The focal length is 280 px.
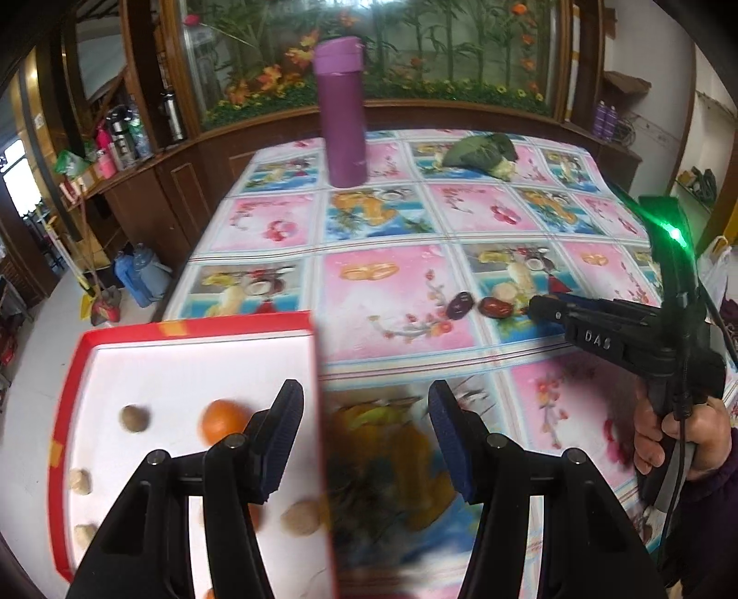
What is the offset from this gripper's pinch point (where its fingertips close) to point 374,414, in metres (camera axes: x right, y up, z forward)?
(0.006, -0.035, 0.054)

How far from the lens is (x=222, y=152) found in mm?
1050

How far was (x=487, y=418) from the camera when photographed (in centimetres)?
17.5

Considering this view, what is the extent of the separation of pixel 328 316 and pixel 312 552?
18.3 cm

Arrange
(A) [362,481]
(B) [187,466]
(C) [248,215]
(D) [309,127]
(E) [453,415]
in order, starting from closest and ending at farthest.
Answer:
(B) [187,466] → (E) [453,415] → (A) [362,481] → (C) [248,215] → (D) [309,127]

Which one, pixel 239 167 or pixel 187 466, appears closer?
pixel 187 466

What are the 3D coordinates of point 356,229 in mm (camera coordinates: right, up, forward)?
(-12, 94, 315)

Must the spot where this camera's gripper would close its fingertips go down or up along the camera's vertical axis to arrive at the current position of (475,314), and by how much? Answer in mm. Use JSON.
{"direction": "up", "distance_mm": 32}

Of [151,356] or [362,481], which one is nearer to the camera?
[362,481]

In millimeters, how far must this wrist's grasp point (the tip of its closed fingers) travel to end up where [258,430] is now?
60

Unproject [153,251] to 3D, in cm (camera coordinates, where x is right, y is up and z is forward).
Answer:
(-112.0, 31.7, 116.5)

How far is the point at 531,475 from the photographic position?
59mm

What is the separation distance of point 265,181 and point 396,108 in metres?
0.903

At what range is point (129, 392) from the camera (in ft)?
0.583

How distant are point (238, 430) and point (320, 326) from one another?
0.111 meters

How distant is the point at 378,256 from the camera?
0.931 feet

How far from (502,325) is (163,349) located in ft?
0.985

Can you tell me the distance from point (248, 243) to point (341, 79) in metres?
0.237

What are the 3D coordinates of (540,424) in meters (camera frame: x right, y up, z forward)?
(0.126, -0.081, 0.166)

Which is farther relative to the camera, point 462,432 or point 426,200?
point 426,200

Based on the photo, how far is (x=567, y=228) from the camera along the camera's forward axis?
312 millimetres

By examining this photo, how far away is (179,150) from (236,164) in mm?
307

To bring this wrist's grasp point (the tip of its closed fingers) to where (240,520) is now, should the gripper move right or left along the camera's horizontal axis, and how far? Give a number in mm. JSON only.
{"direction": "left", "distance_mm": 28}

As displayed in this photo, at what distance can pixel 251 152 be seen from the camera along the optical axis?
1.079m

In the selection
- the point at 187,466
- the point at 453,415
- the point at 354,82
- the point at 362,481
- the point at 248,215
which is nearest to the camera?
the point at 187,466

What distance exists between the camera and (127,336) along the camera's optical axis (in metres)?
0.198

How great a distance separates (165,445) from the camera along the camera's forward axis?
0.155 meters
